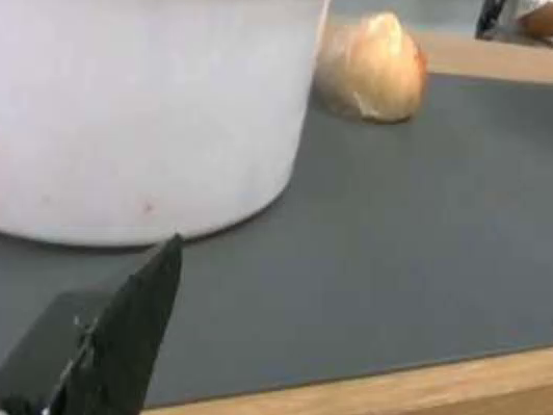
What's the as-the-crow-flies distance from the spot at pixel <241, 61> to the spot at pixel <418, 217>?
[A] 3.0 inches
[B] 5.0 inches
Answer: B
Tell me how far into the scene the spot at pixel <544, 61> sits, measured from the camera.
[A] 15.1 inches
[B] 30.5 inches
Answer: B
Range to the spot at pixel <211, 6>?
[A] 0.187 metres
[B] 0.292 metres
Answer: A
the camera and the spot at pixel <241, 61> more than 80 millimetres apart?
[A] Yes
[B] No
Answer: A
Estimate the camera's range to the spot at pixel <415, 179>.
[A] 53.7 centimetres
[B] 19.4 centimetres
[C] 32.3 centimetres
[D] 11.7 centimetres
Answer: C
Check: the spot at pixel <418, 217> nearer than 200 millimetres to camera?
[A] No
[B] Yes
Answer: A
